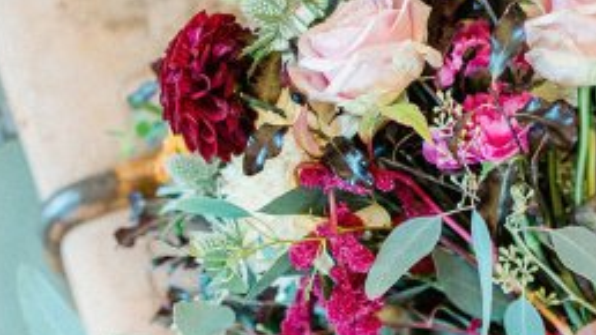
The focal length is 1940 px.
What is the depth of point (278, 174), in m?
0.988
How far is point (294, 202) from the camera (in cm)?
98.8
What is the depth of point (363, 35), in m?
0.917
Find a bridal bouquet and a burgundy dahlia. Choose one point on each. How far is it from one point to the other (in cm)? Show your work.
Bridal bouquet: pixel (437, 174), depth: about 102.2 cm
Burgundy dahlia: pixel (206, 86), depth: about 94.5 cm
Gap across the image: about 11.9 cm
Depth gap = 102.2 - 94.5 = 7.7 cm
Total distance = sqrt(gap across the image^2 + depth gap^2) = sqrt(11.9^2 + 7.7^2) = 14.2 cm
